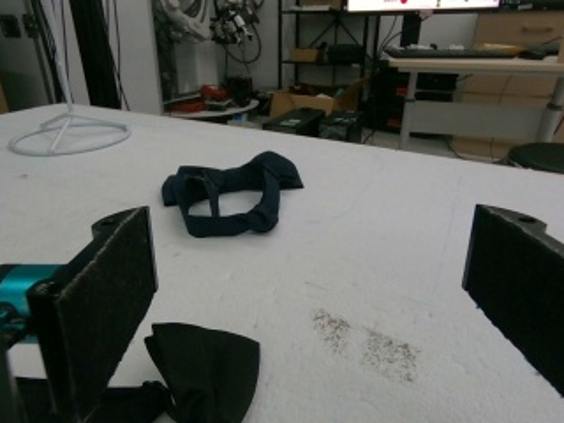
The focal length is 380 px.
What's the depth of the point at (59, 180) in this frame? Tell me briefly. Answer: Its depth is about 1.2 ft.
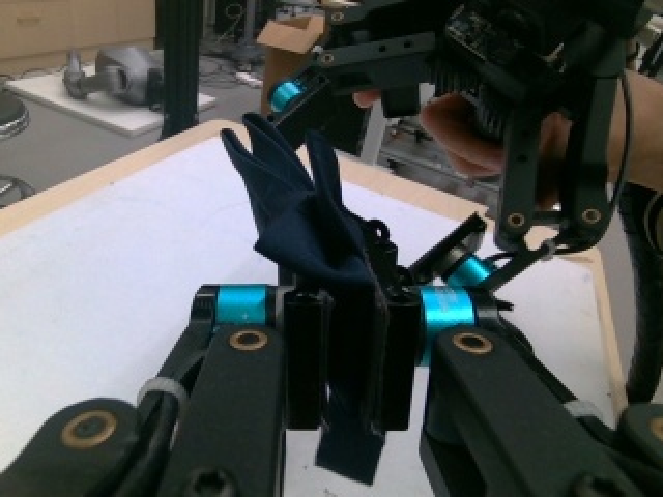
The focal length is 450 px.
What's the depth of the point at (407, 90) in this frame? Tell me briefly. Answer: Its depth is about 0.7 ft.
